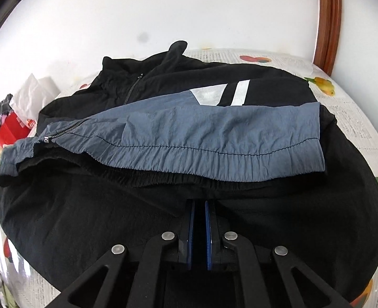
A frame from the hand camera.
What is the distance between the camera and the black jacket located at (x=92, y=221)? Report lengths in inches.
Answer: approximately 4.8 in
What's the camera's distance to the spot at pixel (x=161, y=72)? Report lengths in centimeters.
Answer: approximately 26.9 cm
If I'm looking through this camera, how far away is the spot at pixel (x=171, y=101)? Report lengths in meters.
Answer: approximately 0.203 m
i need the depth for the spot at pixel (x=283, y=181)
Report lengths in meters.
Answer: approximately 0.112 m
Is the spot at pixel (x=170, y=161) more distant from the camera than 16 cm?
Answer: no
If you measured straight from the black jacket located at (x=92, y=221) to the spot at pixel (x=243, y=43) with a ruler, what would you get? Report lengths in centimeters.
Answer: approximately 53.4 cm
